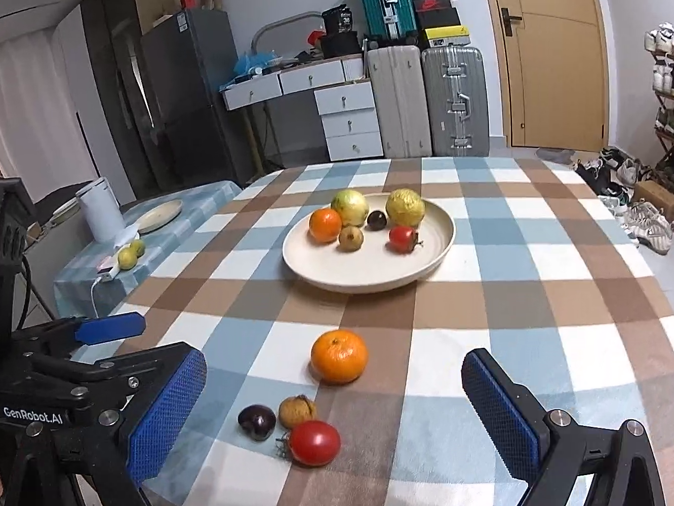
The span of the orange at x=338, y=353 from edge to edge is 4cm.
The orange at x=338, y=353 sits 21cm from the camera.
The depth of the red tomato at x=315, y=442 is 17cm.
